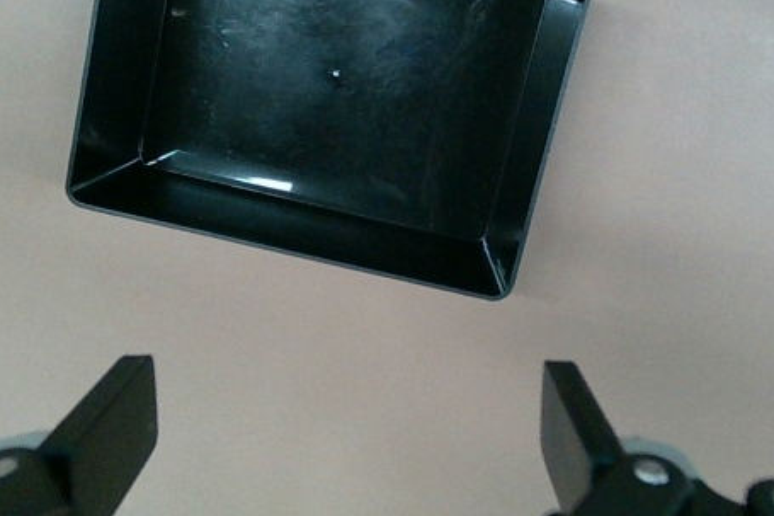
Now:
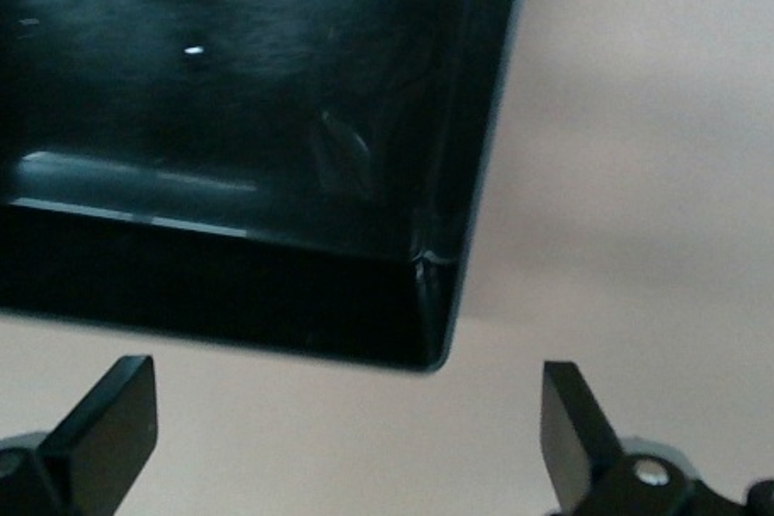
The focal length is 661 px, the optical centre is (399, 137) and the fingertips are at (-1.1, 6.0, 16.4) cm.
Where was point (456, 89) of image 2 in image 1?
[519, 115]
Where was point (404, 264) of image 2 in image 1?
[473, 243]
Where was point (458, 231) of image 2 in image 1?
[519, 218]
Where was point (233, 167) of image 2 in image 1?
[353, 160]
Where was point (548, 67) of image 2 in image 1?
[585, 106]
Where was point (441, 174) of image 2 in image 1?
[508, 174]
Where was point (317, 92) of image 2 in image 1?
[421, 109]
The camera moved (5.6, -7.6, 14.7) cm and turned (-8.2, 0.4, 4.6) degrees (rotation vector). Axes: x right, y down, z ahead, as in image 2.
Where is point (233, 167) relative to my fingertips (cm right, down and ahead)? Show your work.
Same point in image 1: (353, 160)
Lens distortion: small
With the camera's turn undone = (353, 160) rotated by (8.2, -0.4, -4.6) degrees = (346, 69)
Shift in x = 346 - 233 = 113 px
Pixels from centre = 346 - 399 = -53 px
Depth = (focal length * move right - pixels from centre * move ahead) / shift = (661 * 5.6 - (-53) * 14.7) / 113 = (3701.6 - (-779.1)) / 113 = 4480.7 / 113 = 39.7 cm
Right of the camera = (x - centre x) * depth / focal length = (233 - 399) * 39.7 / 661 = -10.0 cm
Down from the camera = (y - centre y) * depth / focal length = (167 - 137) * 39.7 / 661 = 1.8 cm
Offset = (right, down, depth) - fingertips = (-10.0, 1.8, 39.7) - (-1.1, 6.0, 16.4) = (-8.9, -4.2, 23.3) cm
If I closed now, would that point be between the fingertips? no
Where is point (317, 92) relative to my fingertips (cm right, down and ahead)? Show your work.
Same point in image 1: (421, 109)
Lens distortion: small
With the camera's turn undone = (421, 109) rotated by (8.2, -0.4, -4.6) degrees = (411, 12)
Shift in x = 411 - 317 = 94 px
Pixels from centre = 411 - 399 = 12 px
Depth = (focal length * move right - pixels from centre * move ahead) / shift = (661 * 5.6 - 12 * 14.7) / 94 = (3701.6 - 176.4) / 94 = 3525.2 / 94 = 37.5 cm
Right of the camera = (x - centre x) * depth / focal length = (317 - 399) * 37.5 / 661 = -4.7 cm
Down from the camera = (y - centre y) * depth / focal length = (92 - 137) * 37.5 / 661 = -2.6 cm
Offset = (right, down, depth) - fingertips = (-4.7, -2.6, 37.5) - (-1.1, 6.0, 16.4) = (-3.6, -8.6, 21.1) cm
If I closed now, would that point be between the fingertips? no
